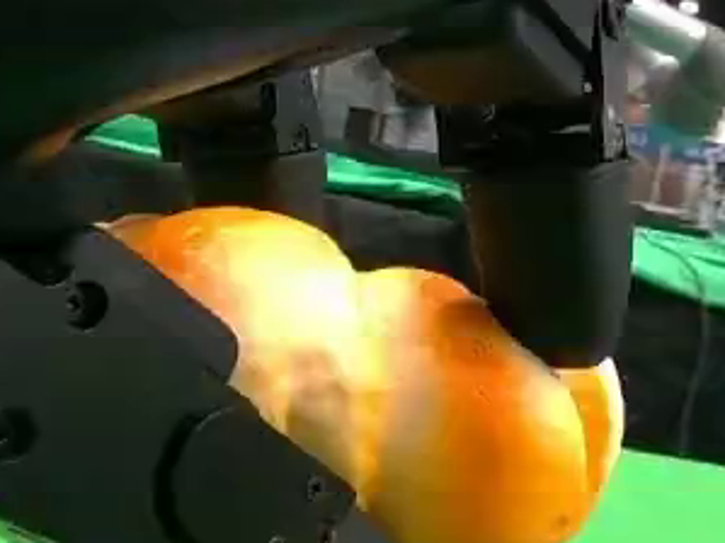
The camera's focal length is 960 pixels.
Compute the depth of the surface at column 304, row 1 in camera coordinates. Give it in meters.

About 0.076 m

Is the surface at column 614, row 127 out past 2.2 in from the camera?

Yes

